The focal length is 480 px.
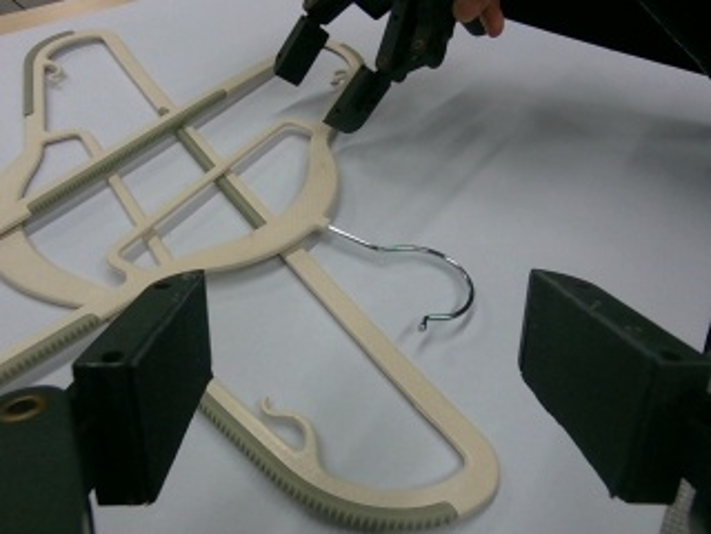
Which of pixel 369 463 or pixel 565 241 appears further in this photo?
pixel 565 241

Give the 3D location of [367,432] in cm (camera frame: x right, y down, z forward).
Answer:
(0.4, 6.1, 17.9)

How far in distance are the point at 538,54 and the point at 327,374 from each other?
1.270ft

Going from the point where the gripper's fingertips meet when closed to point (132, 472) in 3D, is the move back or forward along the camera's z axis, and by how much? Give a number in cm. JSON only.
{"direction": "back", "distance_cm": 4.6}

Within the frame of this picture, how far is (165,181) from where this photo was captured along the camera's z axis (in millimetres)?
264

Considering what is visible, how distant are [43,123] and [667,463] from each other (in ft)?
1.105

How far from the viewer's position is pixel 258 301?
0.705 ft

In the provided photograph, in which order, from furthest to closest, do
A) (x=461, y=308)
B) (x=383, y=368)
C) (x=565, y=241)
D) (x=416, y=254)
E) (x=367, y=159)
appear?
(x=367, y=159), (x=565, y=241), (x=416, y=254), (x=461, y=308), (x=383, y=368)

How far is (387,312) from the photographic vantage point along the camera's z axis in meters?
0.220

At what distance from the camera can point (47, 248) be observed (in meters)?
0.220

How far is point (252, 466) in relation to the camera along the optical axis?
164mm

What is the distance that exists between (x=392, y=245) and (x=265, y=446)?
0.400 ft

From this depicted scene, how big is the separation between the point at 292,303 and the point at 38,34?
33.6 cm

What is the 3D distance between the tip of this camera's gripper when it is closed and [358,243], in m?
0.136

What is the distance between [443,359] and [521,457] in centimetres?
4.7

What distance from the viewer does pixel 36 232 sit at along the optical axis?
0.741ft

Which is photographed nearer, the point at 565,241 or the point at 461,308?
the point at 461,308

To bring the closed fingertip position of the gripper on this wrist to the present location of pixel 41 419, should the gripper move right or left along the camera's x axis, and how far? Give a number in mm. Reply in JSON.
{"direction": "left", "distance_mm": 44}

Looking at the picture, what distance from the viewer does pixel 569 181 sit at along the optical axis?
311 mm

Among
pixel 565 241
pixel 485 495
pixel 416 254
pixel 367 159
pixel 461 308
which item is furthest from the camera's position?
pixel 367 159

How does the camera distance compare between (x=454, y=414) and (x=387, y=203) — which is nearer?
(x=454, y=414)

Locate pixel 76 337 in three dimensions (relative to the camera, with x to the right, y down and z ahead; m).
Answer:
(-0.114, 0.029, 0.189)

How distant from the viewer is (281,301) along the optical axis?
21.6 centimetres

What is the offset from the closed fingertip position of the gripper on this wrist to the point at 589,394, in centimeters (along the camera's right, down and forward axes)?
(3.6, 1.4, -3.2)

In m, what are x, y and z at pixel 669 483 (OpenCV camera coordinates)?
(0.046, 0.032, 0.073)

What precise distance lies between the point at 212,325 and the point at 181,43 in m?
0.286

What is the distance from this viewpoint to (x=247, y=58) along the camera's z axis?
37.8 cm
